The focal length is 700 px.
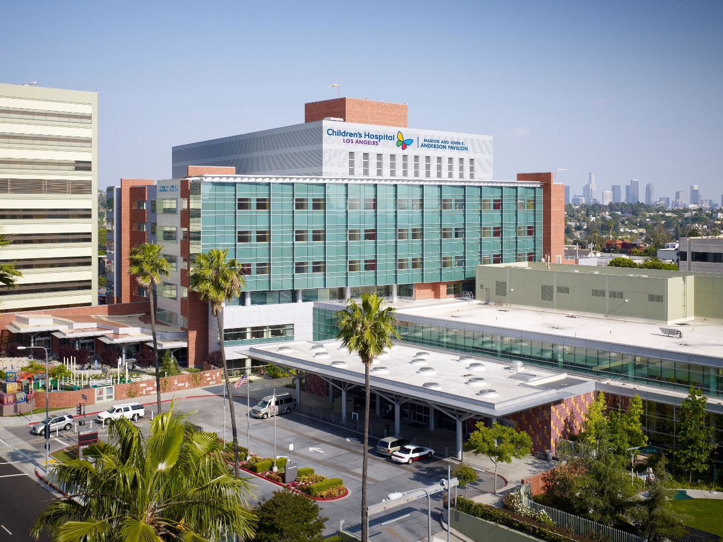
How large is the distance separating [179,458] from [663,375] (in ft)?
144

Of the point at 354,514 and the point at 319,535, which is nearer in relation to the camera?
the point at 319,535

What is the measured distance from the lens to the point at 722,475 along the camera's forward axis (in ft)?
150

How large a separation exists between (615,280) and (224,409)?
39413 millimetres

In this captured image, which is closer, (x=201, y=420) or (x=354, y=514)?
(x=354, y=514)

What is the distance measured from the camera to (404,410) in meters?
61.3

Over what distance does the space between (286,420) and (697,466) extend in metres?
33.5

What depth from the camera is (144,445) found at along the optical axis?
16445 mm

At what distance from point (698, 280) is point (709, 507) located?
32.4m

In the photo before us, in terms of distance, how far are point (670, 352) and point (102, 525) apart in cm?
4515

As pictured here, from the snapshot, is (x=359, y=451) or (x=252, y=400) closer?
(x=359, y=451)

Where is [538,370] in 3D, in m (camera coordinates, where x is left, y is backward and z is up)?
(-14.41, -57.40, -8.11)

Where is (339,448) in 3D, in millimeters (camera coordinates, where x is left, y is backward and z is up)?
(1704, -54297, -13724)

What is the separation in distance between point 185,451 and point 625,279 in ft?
198

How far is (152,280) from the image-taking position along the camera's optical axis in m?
62.4

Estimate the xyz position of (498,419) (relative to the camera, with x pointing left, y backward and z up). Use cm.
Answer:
(-1030, -5298, -1119)

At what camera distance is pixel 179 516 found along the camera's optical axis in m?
15.9

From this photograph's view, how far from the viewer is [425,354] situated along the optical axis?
63.3 meters

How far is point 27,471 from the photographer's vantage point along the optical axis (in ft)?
164

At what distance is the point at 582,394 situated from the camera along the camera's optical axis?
52536 mm

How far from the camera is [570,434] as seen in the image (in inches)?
2012

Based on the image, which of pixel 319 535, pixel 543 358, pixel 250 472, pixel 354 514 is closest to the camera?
pixel 319 535

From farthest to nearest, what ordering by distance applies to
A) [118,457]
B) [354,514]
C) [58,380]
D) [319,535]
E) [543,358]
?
[58,380] > [543,358] > [354,514] > [319,535] > [118,457]
